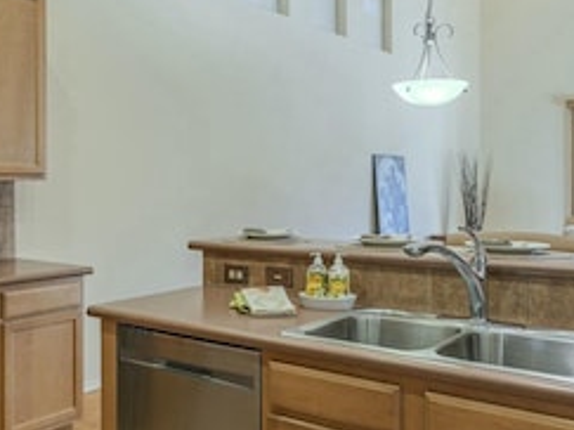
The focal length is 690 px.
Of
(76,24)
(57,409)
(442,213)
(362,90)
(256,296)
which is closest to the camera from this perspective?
(256,296)

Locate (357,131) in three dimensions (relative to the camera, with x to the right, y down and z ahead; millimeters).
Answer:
(665, -840, 6873)

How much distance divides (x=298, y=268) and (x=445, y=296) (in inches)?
23.7

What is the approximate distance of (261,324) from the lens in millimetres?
2180

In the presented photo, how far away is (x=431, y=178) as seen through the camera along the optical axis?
8462 mm

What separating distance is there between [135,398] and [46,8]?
2.29 metres

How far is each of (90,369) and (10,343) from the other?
1125 mm

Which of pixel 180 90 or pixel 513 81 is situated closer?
pixel 180 90

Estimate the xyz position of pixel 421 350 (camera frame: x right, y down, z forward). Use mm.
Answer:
(375, 386, 2067)

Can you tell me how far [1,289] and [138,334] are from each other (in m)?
1.06

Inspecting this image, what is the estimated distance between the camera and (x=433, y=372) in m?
1.71

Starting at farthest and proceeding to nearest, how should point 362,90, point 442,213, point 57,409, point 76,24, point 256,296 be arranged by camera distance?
point 442,213
point 362,90
point 76,24
point 57,409
point 256,296

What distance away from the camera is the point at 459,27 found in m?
8.95

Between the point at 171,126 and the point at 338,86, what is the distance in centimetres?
236

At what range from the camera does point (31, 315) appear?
310 centimetres

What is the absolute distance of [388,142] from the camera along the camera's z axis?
7431 mm

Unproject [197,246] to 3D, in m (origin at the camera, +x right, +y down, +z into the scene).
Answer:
(-0.41, 0.13, 3.01)

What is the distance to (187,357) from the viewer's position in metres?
2.14

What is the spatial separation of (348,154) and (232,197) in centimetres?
187

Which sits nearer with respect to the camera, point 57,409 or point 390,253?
point 390,253

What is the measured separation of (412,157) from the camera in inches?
314

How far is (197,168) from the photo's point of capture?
192 inches
